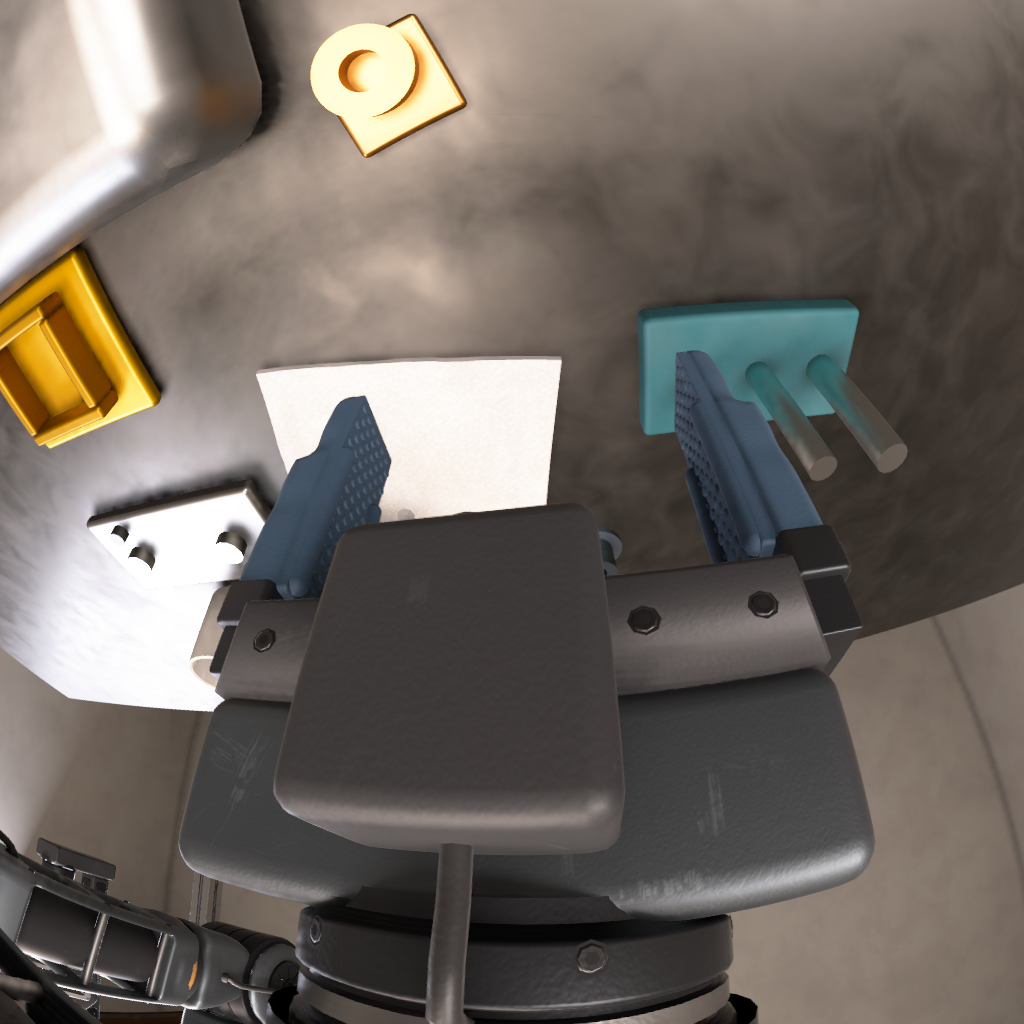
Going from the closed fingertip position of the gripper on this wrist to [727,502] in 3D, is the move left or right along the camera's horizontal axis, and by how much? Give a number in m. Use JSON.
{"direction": "right", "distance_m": 0.041}

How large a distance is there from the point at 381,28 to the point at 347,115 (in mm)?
42

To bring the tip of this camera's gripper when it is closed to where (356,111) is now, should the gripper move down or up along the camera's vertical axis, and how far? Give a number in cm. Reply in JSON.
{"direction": "up", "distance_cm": 13.4}

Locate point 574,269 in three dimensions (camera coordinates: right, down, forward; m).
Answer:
(0.032, -0.126, 0.241)

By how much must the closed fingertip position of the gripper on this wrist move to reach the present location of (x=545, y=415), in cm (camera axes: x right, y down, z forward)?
(1.7, -2.6, 14.8)

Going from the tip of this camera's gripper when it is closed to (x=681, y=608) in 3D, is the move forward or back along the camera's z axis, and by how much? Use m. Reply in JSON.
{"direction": "back", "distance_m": 0.086}

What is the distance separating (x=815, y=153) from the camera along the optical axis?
0.606 feet

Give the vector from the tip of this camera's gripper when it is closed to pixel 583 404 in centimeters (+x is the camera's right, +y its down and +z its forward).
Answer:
(4.0, -3.4, 15.0)

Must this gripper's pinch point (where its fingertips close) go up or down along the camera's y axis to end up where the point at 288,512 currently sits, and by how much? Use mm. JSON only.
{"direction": "down", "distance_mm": 32}

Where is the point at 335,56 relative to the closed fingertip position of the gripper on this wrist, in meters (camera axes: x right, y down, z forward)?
(-0.075, -0.152, -0.017)

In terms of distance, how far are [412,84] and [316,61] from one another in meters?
0.043

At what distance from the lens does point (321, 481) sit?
12.3 centimetres

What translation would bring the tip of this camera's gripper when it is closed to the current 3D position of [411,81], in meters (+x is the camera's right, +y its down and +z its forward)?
(-0.044, -0.142, -0.004)

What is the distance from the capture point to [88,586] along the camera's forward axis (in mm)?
430

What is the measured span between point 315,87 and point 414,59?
4.3 cm

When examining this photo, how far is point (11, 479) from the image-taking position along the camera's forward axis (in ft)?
1.018

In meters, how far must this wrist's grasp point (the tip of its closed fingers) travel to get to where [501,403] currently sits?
0.146

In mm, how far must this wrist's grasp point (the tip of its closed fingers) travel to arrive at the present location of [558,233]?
130

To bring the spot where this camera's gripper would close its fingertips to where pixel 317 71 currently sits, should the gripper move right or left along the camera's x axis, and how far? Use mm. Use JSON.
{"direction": "left", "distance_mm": 83}

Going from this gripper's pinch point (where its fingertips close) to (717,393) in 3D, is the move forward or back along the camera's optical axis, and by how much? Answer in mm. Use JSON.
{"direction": "back", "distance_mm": 35}
